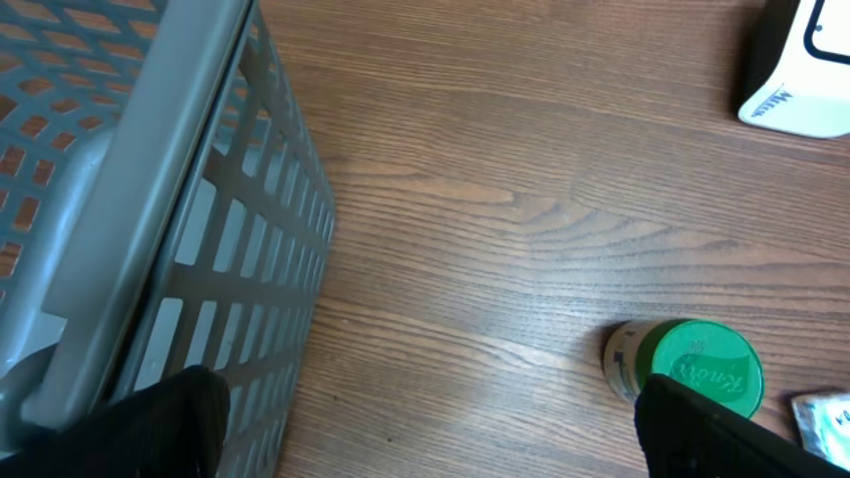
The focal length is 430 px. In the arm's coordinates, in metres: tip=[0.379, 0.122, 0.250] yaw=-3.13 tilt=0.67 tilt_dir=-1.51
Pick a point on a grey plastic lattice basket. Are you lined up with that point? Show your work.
Grey plastic lattice basket: pixel (166, 213)
Going straight down, the gripper lands at: (435, 350)
Offset right in the picture ≈ -0.051 m
Offset up in the picture ≈ 0.035 m
Picture right, in the arm's axes = (cos(yaw), sin(yaw)) = (cos(-3.13), sin(-3.13)) = (-1.000, -0.012)
Picture up, in the arm's axes = (-sin(yaw), cos(yaw)) = (0.012, -1.000)
Move = offset right * picture right + offset up * picture up = -0.051 * (-1.000, -0.012) + 0.035 * (0.012, -1.000) = (0.051, -0.034) m
Target = tip + move = (0.379, 0.122) + (0.051, -0.034) = (0.430, 0.088) m
Length of the move = sqrt(0.051^2 + (-0.034)^2) = 0.061 m
Lined up (within 0.02 m)? 0.061 >= 0.02, so no
